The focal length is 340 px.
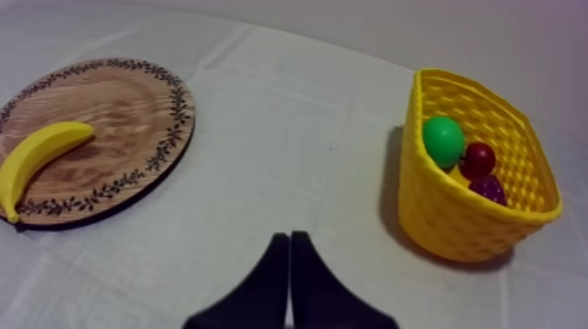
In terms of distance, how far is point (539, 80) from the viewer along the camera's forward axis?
551mm

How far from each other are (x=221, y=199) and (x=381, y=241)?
0.534 ft

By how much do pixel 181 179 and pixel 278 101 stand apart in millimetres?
179

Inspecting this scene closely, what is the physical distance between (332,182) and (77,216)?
0.264 meters

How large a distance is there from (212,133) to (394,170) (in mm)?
220

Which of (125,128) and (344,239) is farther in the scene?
(125,128)

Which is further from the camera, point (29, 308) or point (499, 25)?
point (499, 25)

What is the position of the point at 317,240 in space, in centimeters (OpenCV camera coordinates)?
(1.2, 7.0, 31.6)

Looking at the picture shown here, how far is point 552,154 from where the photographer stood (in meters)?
0.519

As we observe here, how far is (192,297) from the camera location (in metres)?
0.251

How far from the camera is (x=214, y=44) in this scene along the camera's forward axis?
53.5 cm

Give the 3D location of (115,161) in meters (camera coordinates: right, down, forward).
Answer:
(-0.201, -0.005, 0.323)

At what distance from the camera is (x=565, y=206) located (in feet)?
1.396

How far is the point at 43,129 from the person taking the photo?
293 millimetres

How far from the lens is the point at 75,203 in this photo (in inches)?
10.74

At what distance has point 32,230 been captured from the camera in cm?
24.8

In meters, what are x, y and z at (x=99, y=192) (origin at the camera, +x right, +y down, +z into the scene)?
(-0.199, 0.026, 0.287)

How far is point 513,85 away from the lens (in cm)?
57.4

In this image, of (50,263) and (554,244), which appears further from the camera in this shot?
(554,244)

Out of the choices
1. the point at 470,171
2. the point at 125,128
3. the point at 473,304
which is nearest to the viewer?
the point at 473,304

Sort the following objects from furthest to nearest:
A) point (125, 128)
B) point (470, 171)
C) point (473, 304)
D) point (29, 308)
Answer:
point (470, 171), point (125, 128), point (473, 304), point (29, 308)

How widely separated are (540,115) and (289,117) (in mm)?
547

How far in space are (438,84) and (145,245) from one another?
14.79 inches
